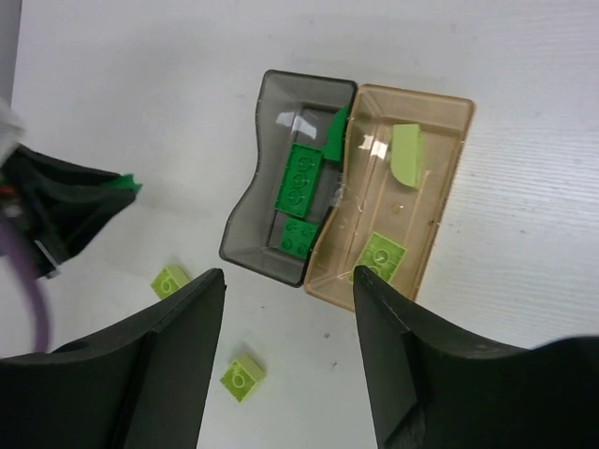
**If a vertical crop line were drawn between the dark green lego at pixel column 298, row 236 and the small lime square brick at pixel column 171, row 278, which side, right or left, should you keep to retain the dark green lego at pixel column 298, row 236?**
Right

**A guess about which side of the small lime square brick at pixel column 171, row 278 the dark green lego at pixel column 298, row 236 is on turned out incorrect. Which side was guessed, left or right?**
Left

